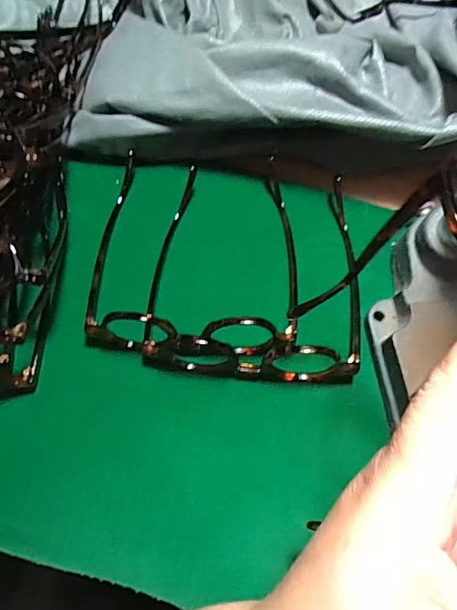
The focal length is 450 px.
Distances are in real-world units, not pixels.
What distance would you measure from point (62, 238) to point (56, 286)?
4.1 centimetres

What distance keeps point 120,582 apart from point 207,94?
310mm

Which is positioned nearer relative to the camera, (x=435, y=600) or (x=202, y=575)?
(x=435, y=600)

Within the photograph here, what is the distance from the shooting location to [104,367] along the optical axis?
0.306 m

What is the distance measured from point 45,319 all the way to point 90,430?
8.2cm

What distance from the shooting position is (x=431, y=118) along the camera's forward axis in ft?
1.099

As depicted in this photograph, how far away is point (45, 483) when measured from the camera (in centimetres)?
27.9

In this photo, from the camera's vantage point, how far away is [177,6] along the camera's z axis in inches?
15.34

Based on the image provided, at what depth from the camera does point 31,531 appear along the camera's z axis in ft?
0.859

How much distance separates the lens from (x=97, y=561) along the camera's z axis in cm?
25.6

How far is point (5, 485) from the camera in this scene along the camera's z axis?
275 millimetres

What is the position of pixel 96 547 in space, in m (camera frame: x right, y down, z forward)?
(-0.076, 0.139, 0.261)

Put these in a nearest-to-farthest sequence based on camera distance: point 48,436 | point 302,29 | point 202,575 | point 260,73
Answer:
point 202,575
point 48,436
point 260,73
point 302,29

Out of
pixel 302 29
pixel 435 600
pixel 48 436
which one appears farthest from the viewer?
pixel 302 29

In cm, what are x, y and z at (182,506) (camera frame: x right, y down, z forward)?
(-2.8, 12.2, 27.7)

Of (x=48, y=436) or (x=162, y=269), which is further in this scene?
(x=162, y=269)

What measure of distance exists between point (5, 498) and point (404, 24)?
1.566ft

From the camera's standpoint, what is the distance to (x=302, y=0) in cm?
42.2

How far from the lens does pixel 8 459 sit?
28.3 cm

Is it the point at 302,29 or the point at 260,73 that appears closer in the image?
the point at 260,73

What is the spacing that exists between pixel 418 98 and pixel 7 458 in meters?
0.385

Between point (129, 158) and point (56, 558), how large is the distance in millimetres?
271

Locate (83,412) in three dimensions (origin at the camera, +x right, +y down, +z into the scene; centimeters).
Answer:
(-9.5, 7.0, 29.9)
